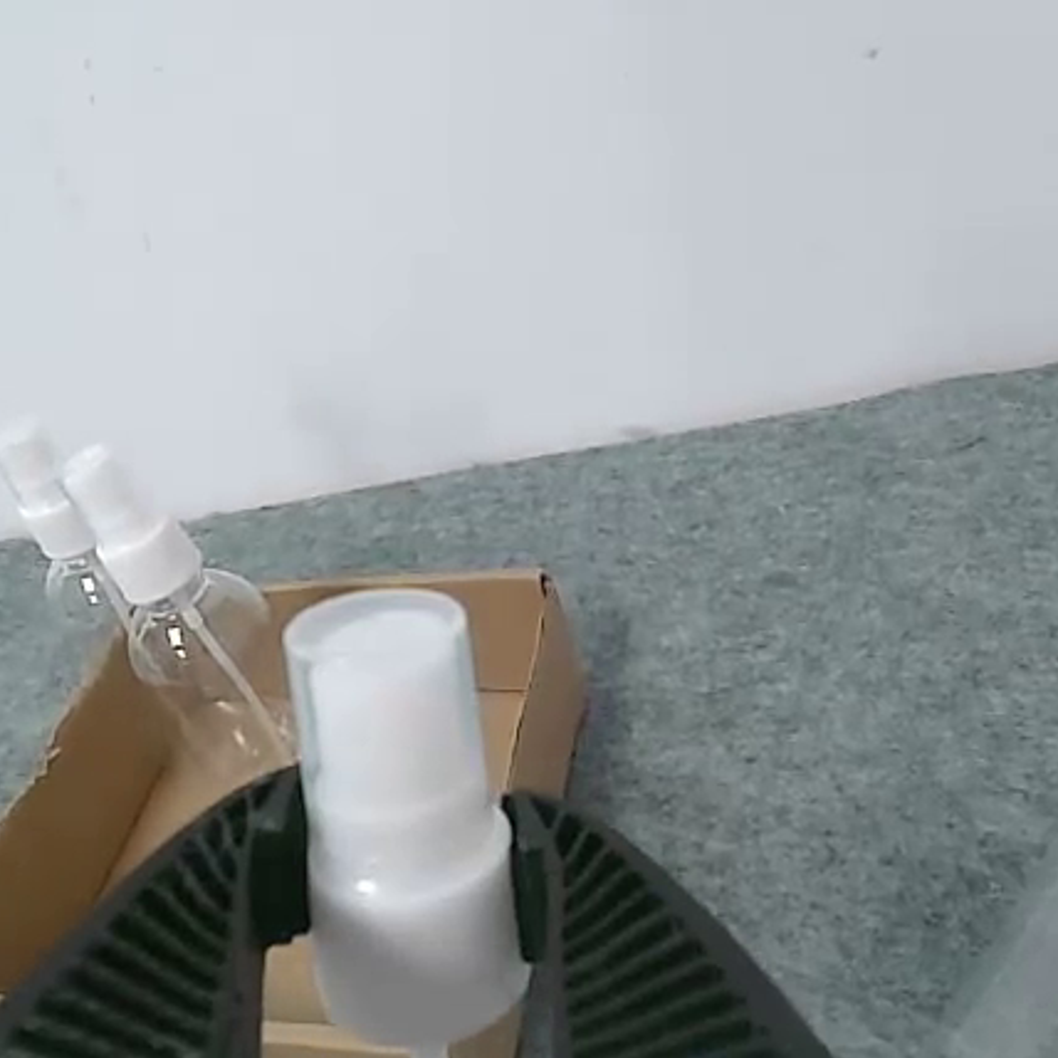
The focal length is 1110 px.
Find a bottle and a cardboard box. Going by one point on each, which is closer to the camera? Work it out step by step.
Bottle: pixel (198, 624), depth: about 38.9 cm
Cardboard box: pixel (112, 797), depth: about 44.6 cm
Compare the depths: 38.9 < 44.6
Answer: bottle
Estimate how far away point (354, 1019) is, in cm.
12.7
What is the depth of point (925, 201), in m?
0.514
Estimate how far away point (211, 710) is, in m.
0.416
